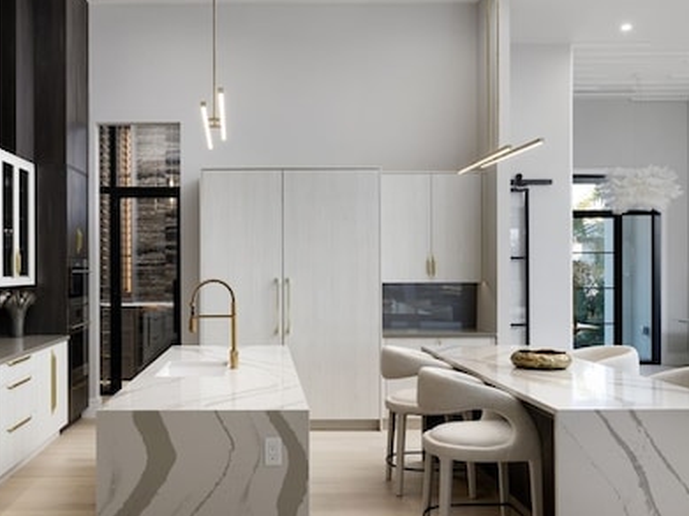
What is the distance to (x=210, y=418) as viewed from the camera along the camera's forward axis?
2.52 metres

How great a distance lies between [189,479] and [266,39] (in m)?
4.47

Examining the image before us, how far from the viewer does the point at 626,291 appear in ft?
30.5

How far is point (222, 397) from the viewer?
2731mm

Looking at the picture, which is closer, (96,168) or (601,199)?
(96,168)

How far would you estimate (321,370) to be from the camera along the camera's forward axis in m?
5.66

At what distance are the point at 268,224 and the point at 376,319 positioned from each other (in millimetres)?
1099

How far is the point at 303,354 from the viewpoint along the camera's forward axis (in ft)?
18.5

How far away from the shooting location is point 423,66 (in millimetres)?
6237

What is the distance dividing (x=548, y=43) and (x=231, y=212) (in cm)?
337

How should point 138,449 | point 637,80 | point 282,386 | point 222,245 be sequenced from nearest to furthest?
point 138,449 → point 282,386 → point 222,245 → point 637,80

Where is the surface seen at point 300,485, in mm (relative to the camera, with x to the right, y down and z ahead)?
(-155, 790, 2544)

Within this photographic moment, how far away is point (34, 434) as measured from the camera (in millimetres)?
4558

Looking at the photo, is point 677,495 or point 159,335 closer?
point 677,495

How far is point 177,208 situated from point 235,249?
0.89m

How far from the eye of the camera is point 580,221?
30.4 feet

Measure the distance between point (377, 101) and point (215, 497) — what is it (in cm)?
434

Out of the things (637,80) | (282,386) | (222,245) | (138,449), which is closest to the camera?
(138,449)

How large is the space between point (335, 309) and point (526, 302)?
199 cm

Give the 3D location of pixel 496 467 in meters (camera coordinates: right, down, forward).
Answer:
(0.90, 1.26, 4.46)

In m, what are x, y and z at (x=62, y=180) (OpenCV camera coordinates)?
(-2.11, -0.58, 5.40)

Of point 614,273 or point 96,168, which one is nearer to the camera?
point 96,168

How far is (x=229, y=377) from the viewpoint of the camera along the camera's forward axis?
3217 millimetres
